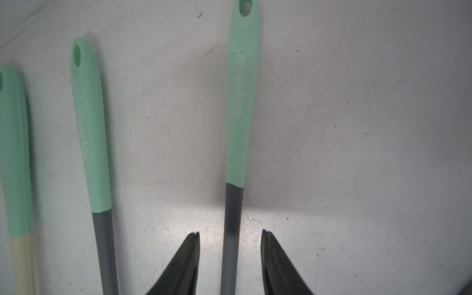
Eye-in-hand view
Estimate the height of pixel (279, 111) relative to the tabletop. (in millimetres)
0 millimeters.
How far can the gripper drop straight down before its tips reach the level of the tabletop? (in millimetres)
23 millimeters.
